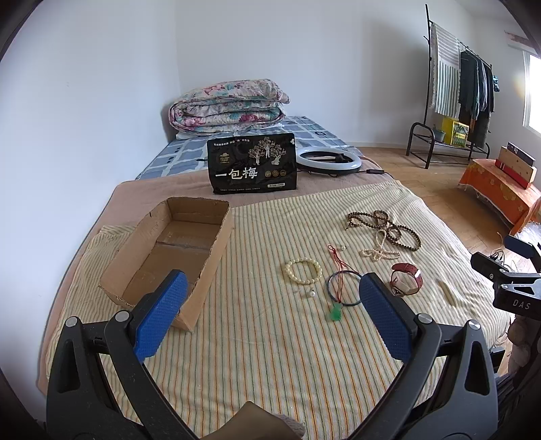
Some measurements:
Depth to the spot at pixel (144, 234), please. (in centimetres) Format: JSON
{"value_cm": 36.7}
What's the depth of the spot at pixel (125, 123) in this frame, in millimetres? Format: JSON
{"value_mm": 651}
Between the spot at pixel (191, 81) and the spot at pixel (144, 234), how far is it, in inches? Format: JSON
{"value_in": 60.7}
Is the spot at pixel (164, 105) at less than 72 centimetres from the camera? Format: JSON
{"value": false}
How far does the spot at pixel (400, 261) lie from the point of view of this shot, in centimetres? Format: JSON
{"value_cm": 34.0}
